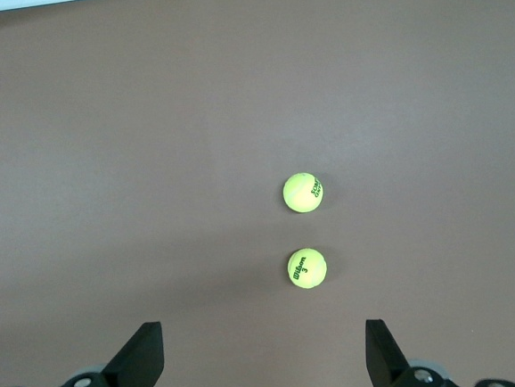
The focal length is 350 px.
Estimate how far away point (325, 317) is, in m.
0.641
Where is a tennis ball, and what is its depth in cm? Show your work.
Pixel: (304, 188)
Endpoints: (283, 193), (322, 193)
Apparent size = 322 - 283 = 39 px
Real size ≈ 6.5 cm
Distance from the camera = focal length × real size / apparent size = 350 × 6.5 / 39 = 58.3 cm
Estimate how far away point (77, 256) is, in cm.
63.1
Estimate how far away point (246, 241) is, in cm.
63.1
